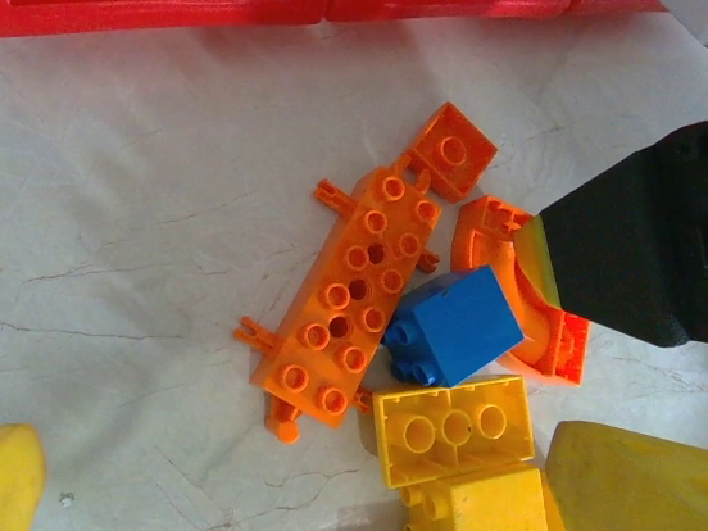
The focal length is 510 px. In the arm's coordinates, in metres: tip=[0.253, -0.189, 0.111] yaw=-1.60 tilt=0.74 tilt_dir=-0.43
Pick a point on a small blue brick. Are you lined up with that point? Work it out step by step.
Small blue brick: at (453, 326)
Going straight down, the gripper lands at: (204, 413)
Offset right in the picture ≈ 0.081 m
Offset up in the picture ≈ 0.030 m
Picture right, in the arm's axes = (cos(yaw), sin(yaw)) = (cos(-1.60), sin(-1.60)) = (-0.029, -1.000)
Picture up, in the arm's axes = (-sin(yaw), cos(yaw)) = (1.000, -0.029)
Move = offset right × picture right + offset up × picture up = 0.081 × (-0.029, -1.000) + 0.030 × (1.000, -0.029) = (0.028, -0.082) m
Goal = tip + move = (0.253, -0.189) + (0.028, -0.082) = (0.281, -0.271) m
Length of the move = √(0.028² + (-0.082)²) = 0.087 m
Lined up (within 0.02 m)? 0.087 ≥ 0.02, so no
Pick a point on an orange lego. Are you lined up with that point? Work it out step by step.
Orange lego: at (449, 149)
Going straight down, the gripper lands at: (204, 413)
Offset right in the picture ≈ 0.099 m
Offset up in the picture ≈ 0.108 m
Picture right, in the arm's axes = (cos(yaw), sin(yaw)) = (cos(-1.60), sin(-1.60)) = (-0.029, -1.000)
Picture up, in the arm's axes = (-sin(yaw), cos(yaw)) = (1.000, -0.029)
Move = offset right × picture right + offset up × picture up = 0.099 × (-0.029, -1.000) + 0.108 × (1.000, -0.029) = (0.105, -0.102) m
Goal = tip + move = (0.253, -0.189) + (0.105, -0.102) = (0.358, -0.291) m
Length of the move = √(0.105² + (-0.102)²) = 0.146 m
Lined up (within 0.02 m)? 0.146 ≥ 0.02, so no
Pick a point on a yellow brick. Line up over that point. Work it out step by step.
Yellow brick: at (439, 432)
Going straight down, the gripper lands at: (204, 413)
Offset right in the picture ≈ 0.082 m
Offset up in the picture ≈ -0.008 m
Picture right, in the arm's axes = (cos(yaw), sin(yaw)) = (cos(-1.60), sin(-1.60)) = (-0.029, -1.000)
Picture up, in the arm's axes = (-sin(yaw), cos(yaw)) = (1.000, -0.029)
Move = offset right × picture right + offset up × picture up = 0.082 × (-0.029, -1.000) + (-0.008) × (1.000, -0.029) = (-0.010, -0.082) m
Goal = tip + move = (0.253, -0.189) + (-0.010, -0.082) = (0.243, -0.271) m
Length of the move = √((-0.010)² + (-0.082)²) = 0.083 m
Lined up to begin with (within 0.02 m)? 0.083 ≥ 0.02, so no
